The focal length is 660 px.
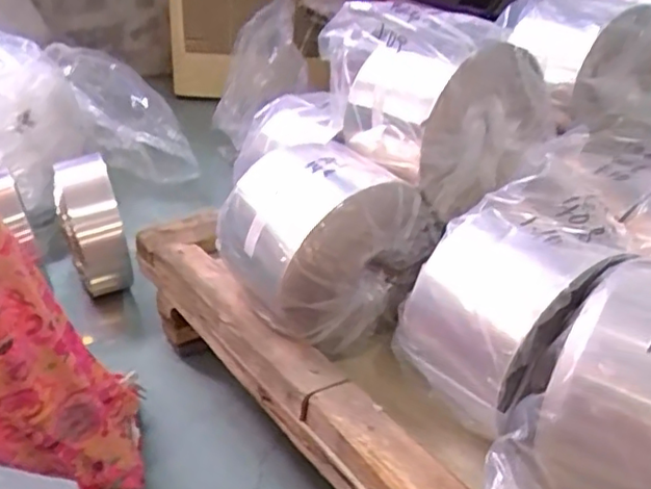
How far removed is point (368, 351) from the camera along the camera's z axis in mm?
848

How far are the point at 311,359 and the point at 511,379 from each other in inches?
10.00

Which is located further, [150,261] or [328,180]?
[150,261]

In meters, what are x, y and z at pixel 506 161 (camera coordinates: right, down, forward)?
(0.245, -0.112, 0.890)

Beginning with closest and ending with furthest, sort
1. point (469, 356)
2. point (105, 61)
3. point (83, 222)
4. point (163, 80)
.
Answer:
1. point (469, 356)
2. point (83, 222)
3. point (105, 61)
4. point (163, 80)

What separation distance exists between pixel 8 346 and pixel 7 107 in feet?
2.771

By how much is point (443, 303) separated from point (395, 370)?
0.110 m

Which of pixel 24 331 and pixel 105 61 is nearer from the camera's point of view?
pixel 24 331

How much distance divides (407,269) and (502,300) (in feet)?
0.577

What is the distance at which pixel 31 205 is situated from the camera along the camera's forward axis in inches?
49.88

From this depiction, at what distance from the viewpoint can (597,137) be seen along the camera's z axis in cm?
101.3

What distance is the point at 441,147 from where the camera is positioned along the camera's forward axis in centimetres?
83.6

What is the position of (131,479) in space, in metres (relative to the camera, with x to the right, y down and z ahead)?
(-0.227, 0.274, 0.770)

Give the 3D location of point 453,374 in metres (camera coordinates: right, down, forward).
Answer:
(0.142, 0.143, 0.726)

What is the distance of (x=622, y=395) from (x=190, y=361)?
0.666 metres

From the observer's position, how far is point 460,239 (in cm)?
73.8

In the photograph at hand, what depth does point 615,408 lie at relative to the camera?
0.604 metres

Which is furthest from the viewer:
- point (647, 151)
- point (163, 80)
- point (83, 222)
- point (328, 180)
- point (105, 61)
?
point (163, 80)

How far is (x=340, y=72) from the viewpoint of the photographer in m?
0.883

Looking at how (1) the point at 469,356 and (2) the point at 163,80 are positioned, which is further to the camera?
(2) the point at 163,80

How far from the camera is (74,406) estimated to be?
2.169 ft

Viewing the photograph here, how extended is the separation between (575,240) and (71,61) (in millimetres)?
1327

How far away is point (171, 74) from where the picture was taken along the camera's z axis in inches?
86.94
